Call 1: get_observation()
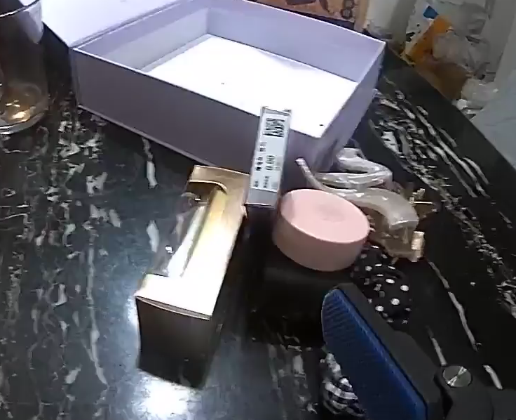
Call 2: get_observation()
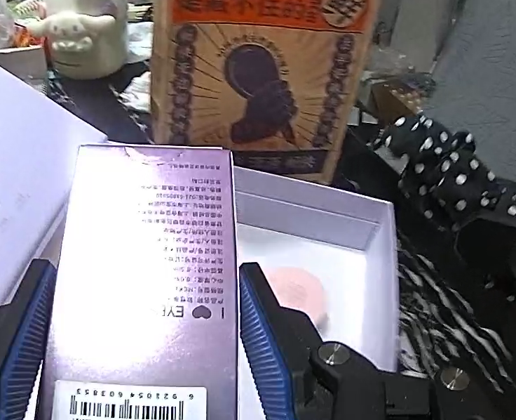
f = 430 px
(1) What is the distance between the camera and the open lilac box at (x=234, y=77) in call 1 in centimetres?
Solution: 42.5 cm.
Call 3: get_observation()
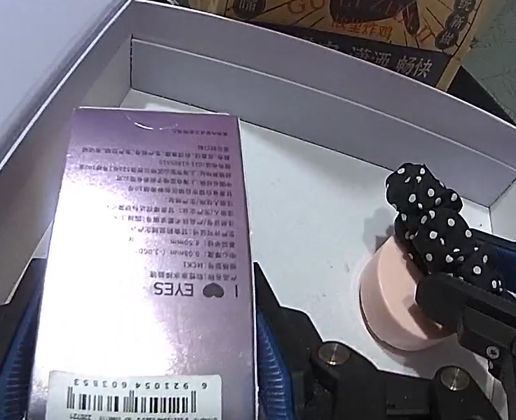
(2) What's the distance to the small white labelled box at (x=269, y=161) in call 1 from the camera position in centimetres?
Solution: 19.7 cm.
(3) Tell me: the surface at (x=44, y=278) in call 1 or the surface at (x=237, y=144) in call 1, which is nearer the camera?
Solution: The surface at (x=44, y=278) in call 1.
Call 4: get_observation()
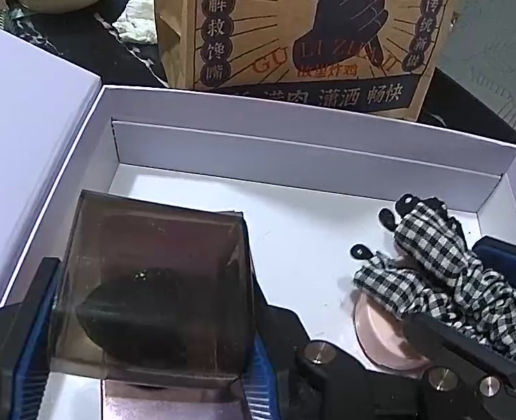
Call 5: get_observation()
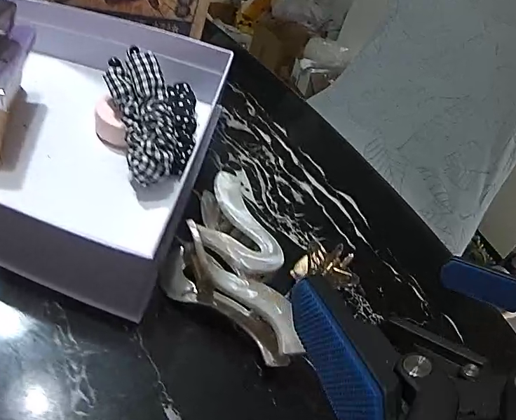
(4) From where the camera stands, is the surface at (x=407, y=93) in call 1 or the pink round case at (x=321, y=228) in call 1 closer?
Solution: The pink round case at (x=321, y=228) in call 1.
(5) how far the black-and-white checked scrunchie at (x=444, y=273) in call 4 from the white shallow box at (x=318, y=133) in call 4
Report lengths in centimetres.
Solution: 8.8 cm.
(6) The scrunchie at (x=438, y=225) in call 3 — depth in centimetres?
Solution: 15.8 cm.
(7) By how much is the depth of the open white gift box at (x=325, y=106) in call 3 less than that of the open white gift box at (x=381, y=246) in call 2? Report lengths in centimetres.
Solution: 10.9 cm.
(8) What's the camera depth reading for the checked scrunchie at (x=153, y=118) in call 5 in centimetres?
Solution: 26.4 cm.
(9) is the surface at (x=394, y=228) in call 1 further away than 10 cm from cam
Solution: Yes.
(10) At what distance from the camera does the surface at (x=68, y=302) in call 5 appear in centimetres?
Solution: 21.4 cm.
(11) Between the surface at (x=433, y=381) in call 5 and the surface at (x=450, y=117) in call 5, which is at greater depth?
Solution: The surface at (x=450, y=117) in call 5.
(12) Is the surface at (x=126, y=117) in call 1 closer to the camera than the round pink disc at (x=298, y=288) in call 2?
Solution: No.
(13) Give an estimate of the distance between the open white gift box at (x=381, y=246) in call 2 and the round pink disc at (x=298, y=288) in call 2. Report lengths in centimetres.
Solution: 7.1 cm.
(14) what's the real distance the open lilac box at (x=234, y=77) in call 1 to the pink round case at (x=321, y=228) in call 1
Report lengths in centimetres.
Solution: 26.3 cm.
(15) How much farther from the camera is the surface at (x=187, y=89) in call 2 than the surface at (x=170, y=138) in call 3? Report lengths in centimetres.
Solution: 16.1 cm.
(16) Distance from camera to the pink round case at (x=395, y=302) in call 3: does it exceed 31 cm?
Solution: No.
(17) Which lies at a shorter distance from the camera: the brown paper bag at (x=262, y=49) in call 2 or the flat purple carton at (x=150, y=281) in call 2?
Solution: The flat purple carton.
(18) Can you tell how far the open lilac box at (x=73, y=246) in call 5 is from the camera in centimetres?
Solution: 18.4 cm.
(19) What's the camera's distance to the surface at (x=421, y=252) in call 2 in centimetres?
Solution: 36.3 cm.
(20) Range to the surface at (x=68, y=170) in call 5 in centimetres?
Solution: 27.0 cm.
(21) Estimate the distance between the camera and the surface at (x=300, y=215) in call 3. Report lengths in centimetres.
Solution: 19.5 cm.
